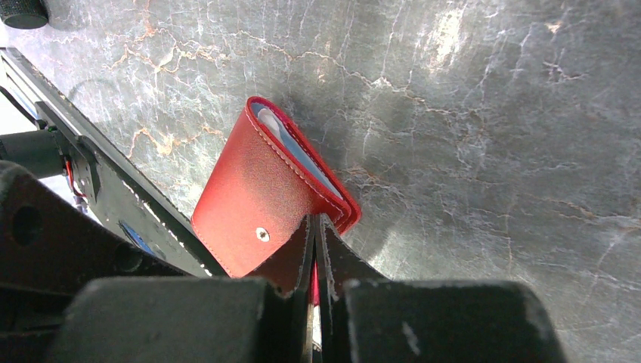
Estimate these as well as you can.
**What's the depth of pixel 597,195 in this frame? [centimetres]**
approx. 9 cm

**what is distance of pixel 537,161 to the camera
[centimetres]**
approx. 10 cm

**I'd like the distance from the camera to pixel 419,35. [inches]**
approx. 4 in

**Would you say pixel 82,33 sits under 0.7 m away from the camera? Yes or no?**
yes

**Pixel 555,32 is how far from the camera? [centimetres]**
approx. 9 cm

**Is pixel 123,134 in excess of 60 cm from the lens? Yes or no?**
no

